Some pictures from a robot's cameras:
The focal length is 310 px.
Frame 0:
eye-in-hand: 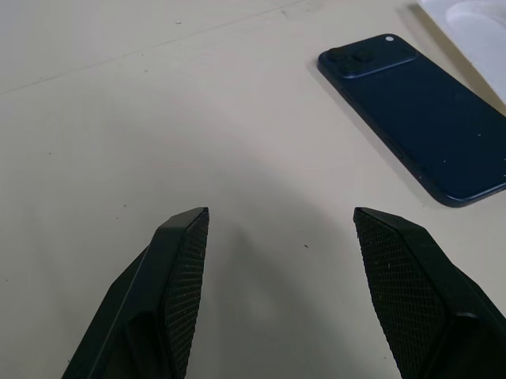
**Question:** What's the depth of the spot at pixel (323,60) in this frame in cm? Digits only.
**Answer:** 22.6

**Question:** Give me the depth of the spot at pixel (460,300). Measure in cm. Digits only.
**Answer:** 5.9

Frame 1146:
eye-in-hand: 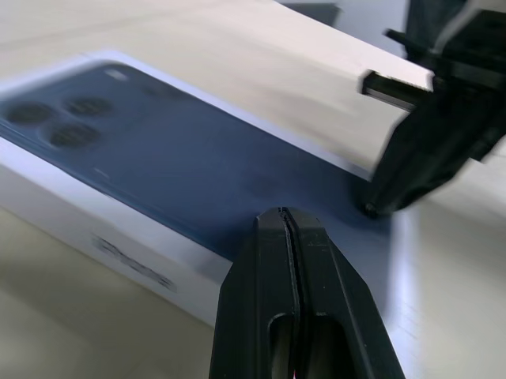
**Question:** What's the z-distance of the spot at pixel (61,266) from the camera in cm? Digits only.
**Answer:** 10.5

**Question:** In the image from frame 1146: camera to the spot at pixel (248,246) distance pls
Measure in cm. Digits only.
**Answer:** 7.4

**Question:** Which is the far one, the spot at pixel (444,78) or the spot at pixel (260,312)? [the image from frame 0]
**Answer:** spot at pixel (444,78)

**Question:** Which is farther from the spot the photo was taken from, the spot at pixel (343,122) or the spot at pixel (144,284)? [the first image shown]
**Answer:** spot at pixel (343,122)

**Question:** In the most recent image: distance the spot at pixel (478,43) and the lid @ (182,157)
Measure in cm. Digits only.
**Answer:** 12.8

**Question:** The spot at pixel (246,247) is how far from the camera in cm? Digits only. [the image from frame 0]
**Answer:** 14.5

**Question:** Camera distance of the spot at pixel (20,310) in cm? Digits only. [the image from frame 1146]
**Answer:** 9.4

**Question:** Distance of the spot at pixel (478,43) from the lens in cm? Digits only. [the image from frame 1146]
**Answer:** 12.3

